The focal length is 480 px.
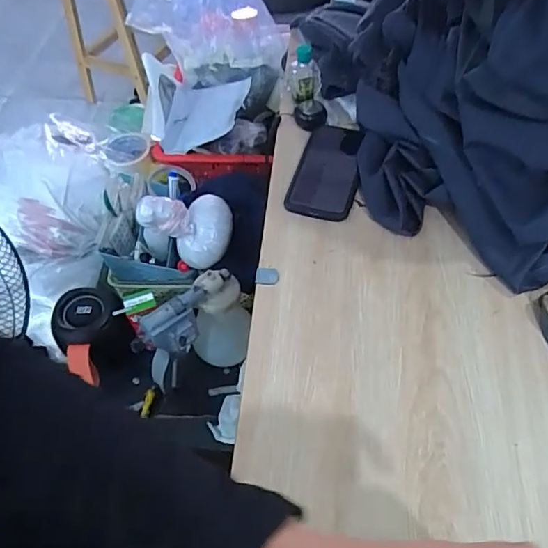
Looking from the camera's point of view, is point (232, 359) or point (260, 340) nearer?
point (260, 340)

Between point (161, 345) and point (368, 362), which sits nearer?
point (368, 362)

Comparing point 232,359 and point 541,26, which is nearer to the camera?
point 541,26

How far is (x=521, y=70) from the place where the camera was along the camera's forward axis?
418 mm

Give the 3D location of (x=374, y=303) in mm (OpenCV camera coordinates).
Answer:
(105, 31, 490)

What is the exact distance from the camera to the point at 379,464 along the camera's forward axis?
15.48 inches

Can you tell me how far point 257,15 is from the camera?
3.823ft

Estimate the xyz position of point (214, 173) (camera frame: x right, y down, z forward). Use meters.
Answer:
(-0.119, -0.203, 0.995)

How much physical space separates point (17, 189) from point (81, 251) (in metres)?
0.266

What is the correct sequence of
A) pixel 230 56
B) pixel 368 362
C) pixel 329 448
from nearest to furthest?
pixel 329 448 < pixel 368 362 < pixel 230 56

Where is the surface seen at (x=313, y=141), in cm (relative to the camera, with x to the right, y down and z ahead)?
(5.3, -17.2, 63.8)

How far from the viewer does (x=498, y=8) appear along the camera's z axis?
445 mm

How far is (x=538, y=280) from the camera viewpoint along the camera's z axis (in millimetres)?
488

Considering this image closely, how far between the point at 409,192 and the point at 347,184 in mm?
79

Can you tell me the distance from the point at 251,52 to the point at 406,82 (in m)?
0.620

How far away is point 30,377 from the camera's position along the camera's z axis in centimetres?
31.7

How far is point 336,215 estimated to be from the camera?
56.2 centimetres

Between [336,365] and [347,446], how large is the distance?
76 mm

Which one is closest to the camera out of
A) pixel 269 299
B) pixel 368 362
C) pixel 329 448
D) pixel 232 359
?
pixel 329 448

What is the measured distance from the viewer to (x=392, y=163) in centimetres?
55.9

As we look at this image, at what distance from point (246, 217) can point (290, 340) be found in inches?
15.45

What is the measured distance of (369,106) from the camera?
0.625m

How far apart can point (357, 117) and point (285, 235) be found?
21.0cm
